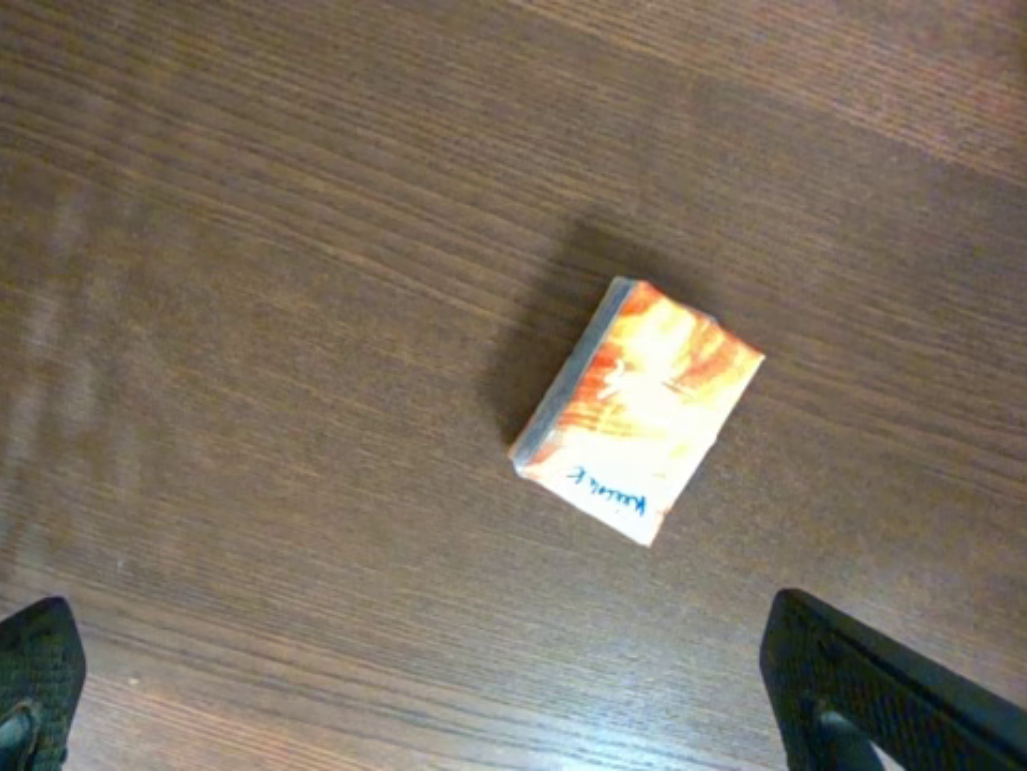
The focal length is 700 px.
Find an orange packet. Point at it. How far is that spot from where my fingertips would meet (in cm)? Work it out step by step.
Where the fingertips would meet: at (420, 633), depth ≈ 9.5 cm
Orange packet: at (619, 437), depth ≈ 22.3 cm
Ahead = object depth − fingertip depth = 22.3 − 9.5 = 12.8 cm
Right of the fingertips ≈ 6.2 cm
Down from the fingertips ≈ -1.7 cm
Distance = √(ahead² + right² + down²) = √(12.8² + 6.2² + (-1.7)²) = 14.3 cm
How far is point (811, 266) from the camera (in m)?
0.247
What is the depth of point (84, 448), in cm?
25.6
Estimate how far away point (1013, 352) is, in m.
0.250
